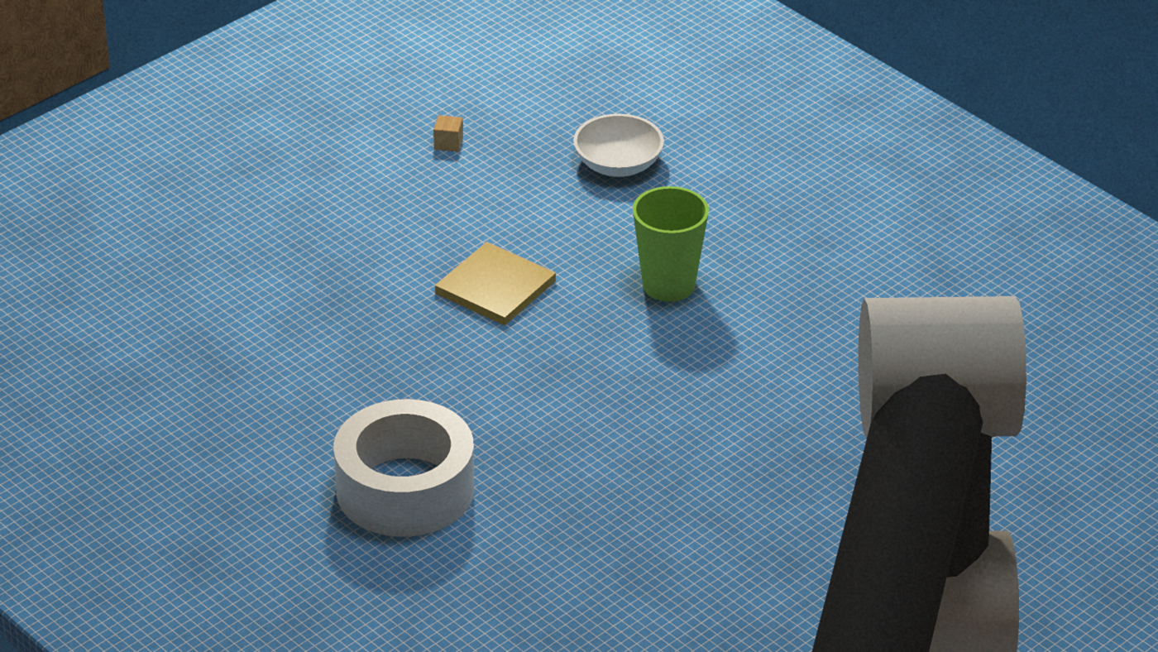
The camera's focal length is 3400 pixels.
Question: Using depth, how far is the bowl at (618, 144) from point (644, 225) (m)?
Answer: 0.24m

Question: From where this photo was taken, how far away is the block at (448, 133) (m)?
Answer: 3.08m

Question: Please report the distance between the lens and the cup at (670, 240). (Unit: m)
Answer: 2.88m

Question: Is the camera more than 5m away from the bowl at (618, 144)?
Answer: nope

